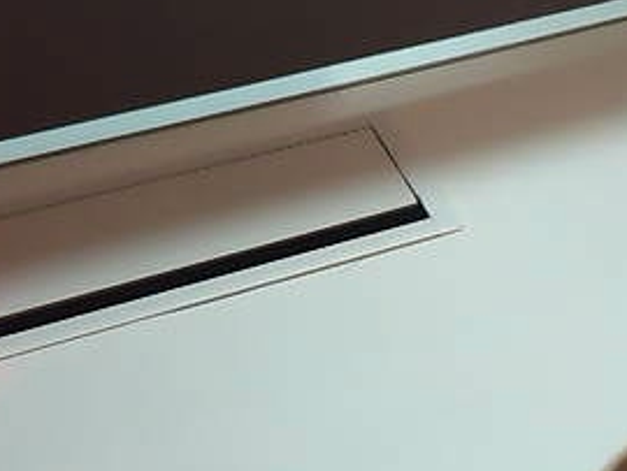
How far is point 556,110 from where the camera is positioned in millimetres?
579

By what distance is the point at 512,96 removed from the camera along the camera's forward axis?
59.5cm

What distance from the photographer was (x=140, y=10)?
549 mm

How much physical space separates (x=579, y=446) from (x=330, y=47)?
286 mm

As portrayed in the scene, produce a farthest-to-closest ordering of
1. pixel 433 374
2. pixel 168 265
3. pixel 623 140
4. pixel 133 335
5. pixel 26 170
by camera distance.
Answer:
pixel 26 170 → pixel 623 140 → pixel 168 265 → pixel 133 335 → pixel 433 374

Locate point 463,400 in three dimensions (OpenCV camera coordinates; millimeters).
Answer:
(60, 67, 423)

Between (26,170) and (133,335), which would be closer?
(133,335)

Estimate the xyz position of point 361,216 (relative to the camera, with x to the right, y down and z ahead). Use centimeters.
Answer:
(2.3, -0.9, 52.6)

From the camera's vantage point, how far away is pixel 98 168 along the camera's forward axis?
1.928ft

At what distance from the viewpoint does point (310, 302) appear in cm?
48.2

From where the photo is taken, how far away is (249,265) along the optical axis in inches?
20.00

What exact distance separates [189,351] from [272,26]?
0.20m

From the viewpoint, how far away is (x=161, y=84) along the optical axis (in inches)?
22.89

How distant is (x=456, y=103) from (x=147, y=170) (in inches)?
6.84

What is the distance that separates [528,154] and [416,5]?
0.359ft

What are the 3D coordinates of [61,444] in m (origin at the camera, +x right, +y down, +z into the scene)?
(-0.097, 0.082, 0.437)

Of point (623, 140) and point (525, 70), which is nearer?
point (623, 140)

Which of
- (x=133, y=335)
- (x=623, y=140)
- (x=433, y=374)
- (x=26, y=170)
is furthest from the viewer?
(x=26, y=170)

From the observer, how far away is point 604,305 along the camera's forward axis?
454mm

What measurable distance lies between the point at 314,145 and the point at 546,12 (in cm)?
16.6

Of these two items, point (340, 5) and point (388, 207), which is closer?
point (388, 207)

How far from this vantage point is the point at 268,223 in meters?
0.53

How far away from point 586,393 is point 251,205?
20.6 centimetres
